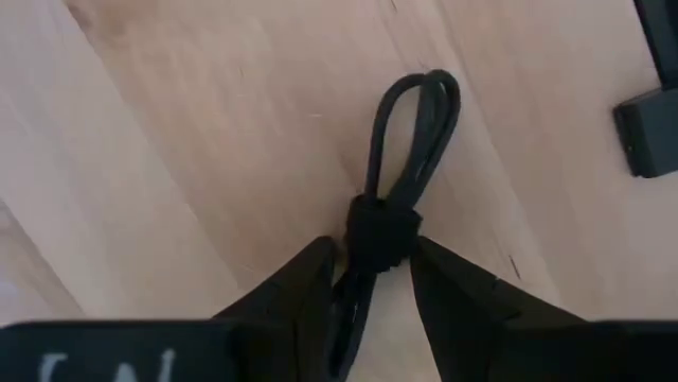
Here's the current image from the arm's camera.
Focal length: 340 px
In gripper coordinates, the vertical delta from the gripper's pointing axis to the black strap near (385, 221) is 1.4 centimetres up.
